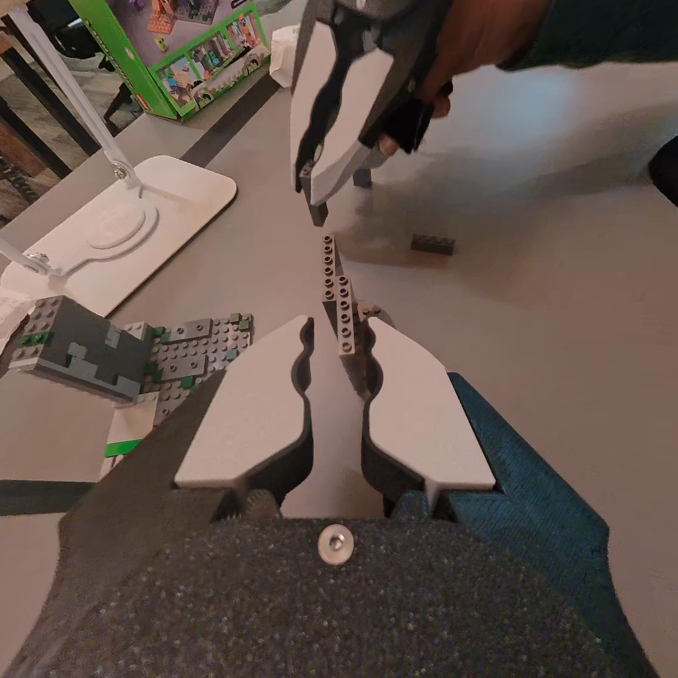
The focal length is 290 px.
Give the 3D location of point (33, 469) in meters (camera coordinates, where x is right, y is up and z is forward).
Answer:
(-0.213, -0.090, 0.207)

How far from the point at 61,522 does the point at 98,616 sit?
0.639 feet

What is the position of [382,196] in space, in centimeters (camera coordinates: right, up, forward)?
(4.1, 13.5, 27.7)

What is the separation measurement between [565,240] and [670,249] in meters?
0.063

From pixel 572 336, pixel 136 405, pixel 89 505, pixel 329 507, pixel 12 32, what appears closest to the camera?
pixel 89 505

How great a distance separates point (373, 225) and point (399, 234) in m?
0.026

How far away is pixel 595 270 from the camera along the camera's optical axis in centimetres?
20.7

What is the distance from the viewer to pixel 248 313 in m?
0.236

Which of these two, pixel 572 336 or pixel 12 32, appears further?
pixel 12 32

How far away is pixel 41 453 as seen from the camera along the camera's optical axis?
21.2 centimetres

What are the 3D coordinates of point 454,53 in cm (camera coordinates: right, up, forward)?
(7.2, 17.8, 18.3)

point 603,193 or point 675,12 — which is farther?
point 603,193

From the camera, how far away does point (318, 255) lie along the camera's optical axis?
0.257m

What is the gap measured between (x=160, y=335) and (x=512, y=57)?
326 millimetres

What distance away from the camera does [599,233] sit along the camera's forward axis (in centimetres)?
22.0

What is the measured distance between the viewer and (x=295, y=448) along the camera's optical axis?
69 mm

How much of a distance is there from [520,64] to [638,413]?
0.790 feet

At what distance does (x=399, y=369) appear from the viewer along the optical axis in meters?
0.094

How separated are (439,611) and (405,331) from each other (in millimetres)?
177

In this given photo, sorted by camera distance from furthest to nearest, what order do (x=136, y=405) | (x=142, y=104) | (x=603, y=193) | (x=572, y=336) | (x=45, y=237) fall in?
(x=142, y=104), (x=45, y=237), (x=603, y=193), (x=136, y=405), (x=572, y=336)

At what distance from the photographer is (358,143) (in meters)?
0.180

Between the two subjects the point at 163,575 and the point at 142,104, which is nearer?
the point at 163,575

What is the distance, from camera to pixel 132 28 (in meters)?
0.333
